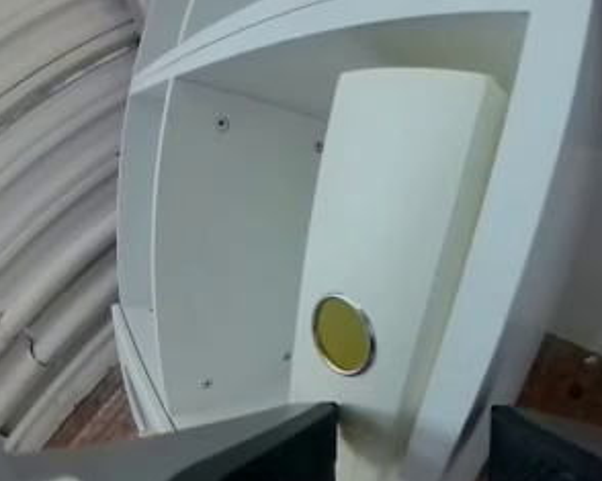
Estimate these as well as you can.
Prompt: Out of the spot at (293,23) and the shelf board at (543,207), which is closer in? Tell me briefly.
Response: The shelf board at (543,207), I think.

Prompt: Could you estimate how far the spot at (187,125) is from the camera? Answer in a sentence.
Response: It's 11.8 inches away.

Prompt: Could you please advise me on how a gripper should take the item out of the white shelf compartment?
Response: Grip it gently but firmly across its narrow spine and pull it straight out, keeping clear of the compartment walls.

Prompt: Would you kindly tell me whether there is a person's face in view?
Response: No, there is no person's face in view.

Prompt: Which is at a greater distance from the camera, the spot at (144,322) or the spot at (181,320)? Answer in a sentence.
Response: It would be the spot at (144,322).

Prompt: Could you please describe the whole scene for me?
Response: A white shelving unit with open compartments appears tilted in the view, and a tall white object like a binder, with a metal-rimmed round hole, stands in one of them. Dark gripper fingers are visible along the bottom edge. To the left is a pale, ridged surface, and patches of reddish-brown floor can be seen near the lower part of the picture.

